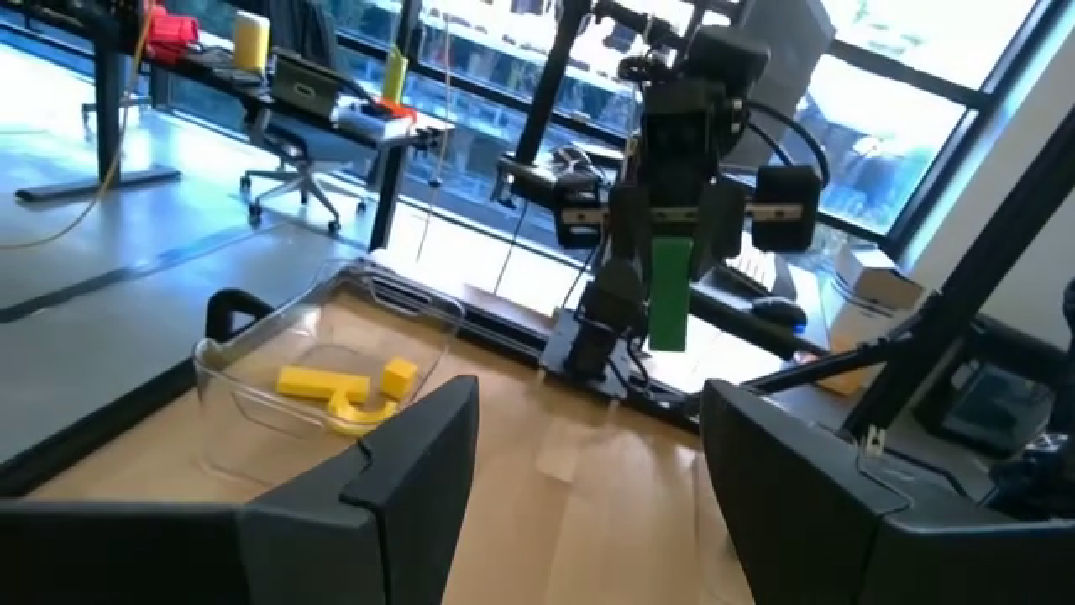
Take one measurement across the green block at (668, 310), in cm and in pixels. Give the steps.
Real size ~ 7.8 cm
Endpoints: (667, 350), (672, 238)
Apparent size = sqrt((672 - 667)**2 + (350 - 238)**2) = 112 px
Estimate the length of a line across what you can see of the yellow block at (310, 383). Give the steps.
Real size ~ 9.5 cm
Endpoints: (277, 379), (368, 392)
Apparent size = sqrt((368 - 277)**2 + (392 - 379)**2) = 92 px
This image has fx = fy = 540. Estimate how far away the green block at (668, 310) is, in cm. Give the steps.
Distance = focal length * real size / apparent size = 540 * 7.8 / 112 = 37.6 cm
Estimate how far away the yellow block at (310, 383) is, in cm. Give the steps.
Distance = focal length * real size / apparent size = 540 * 9.5 / 92 = 55.8 cm
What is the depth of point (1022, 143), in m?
2.794
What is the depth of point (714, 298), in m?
1.101
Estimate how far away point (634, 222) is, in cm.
40.6
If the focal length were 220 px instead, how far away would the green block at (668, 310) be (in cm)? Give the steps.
Distance = focal length * real size / apparent size = 220 * 7.8 / 112 = 15.3 cm
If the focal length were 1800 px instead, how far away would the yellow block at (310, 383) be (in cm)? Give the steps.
Distance = focal length * real size / apparent size = 1800 * 9.5 / 92 = 185.9 cm
